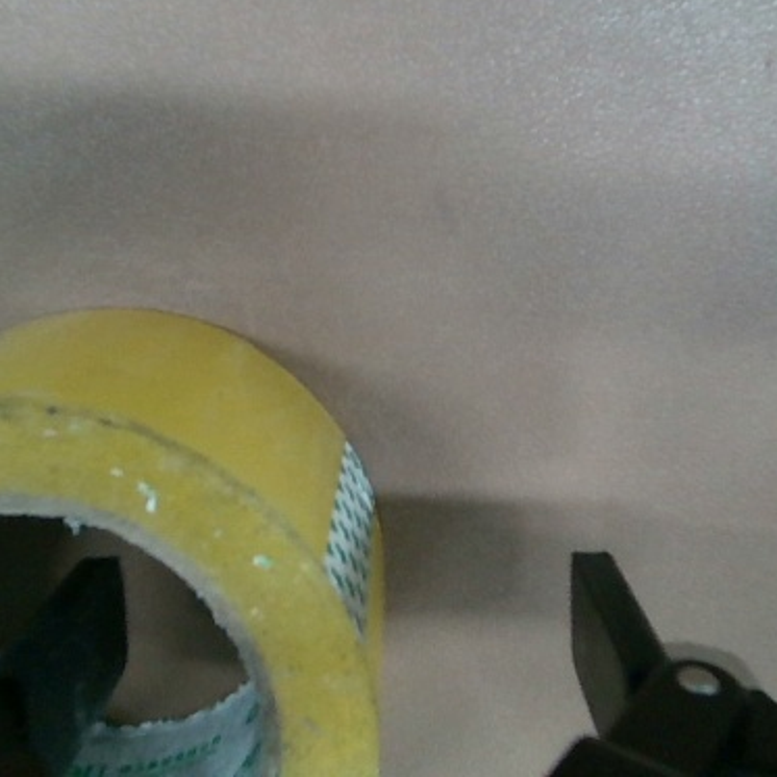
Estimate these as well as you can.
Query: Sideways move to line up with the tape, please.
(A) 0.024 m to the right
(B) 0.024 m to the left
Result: (B) 0.024 m to the left
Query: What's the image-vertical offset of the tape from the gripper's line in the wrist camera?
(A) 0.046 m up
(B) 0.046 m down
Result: (A) 0.046 m up
